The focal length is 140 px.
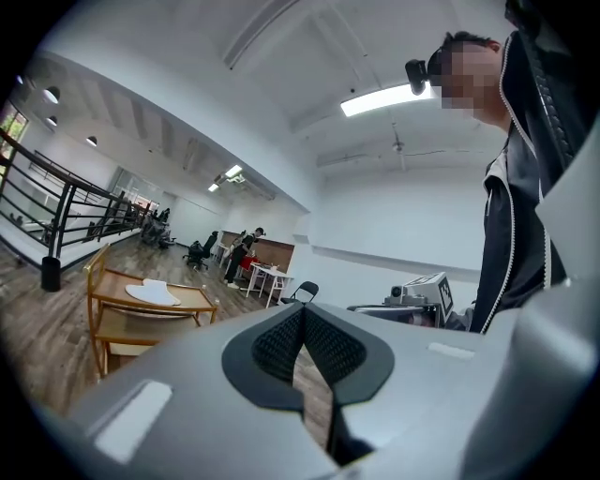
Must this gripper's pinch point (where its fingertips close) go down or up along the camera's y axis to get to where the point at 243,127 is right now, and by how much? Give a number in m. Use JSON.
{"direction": "up", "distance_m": 1.629}

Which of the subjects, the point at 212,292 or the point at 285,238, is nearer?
the point at 212,292

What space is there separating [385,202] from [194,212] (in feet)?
21.693

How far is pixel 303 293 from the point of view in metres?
2.609

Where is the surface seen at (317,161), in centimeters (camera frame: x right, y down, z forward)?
(34.2, -159.8, 286.5)

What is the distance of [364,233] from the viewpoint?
87.81 inches

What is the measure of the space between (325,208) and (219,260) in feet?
15.794

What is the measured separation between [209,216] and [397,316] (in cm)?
674.0

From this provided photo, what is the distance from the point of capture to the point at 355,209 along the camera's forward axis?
96.76 inches

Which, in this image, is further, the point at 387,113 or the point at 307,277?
the point at 307,277

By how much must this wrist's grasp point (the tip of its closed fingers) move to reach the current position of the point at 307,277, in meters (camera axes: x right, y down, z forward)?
(0.117, 0.777, 2.601)

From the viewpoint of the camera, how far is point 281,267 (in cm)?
340.3

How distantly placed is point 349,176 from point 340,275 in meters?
2.006

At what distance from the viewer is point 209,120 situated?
4.342 feet

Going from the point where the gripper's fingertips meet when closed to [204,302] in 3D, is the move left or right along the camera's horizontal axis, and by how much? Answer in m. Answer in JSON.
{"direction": "left", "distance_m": 0.600}

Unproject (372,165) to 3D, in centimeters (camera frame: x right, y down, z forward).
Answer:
(134.5, -131.9, 235.7)

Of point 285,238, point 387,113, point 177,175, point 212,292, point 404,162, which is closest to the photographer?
point 387,113

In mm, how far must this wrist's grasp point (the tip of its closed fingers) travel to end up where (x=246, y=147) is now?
2250

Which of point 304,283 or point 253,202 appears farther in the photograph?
point 253,202

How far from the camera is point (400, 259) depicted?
1.777 metres

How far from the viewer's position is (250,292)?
317.3 centimetres

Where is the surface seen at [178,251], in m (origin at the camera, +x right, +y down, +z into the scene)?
(-4.415, 0.605, 4.115)

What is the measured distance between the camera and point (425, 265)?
160.0 centimetres

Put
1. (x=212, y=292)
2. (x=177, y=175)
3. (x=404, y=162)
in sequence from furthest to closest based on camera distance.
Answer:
(x=177, y=175)
(x=212, y=292)
(x=404, y=162)

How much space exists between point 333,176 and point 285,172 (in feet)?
4.103

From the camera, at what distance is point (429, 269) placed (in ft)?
5.073

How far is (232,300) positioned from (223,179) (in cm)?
364.9
